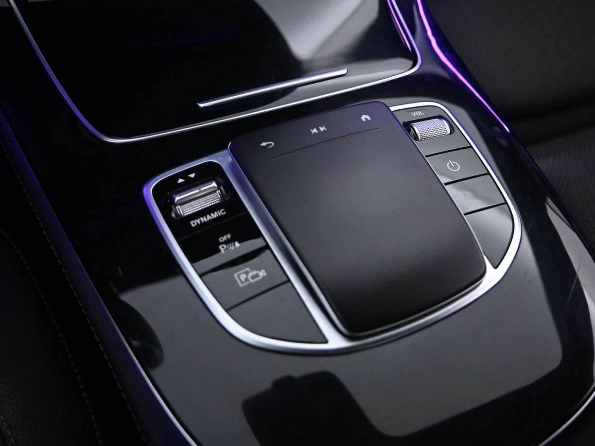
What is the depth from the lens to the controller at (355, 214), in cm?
24.2
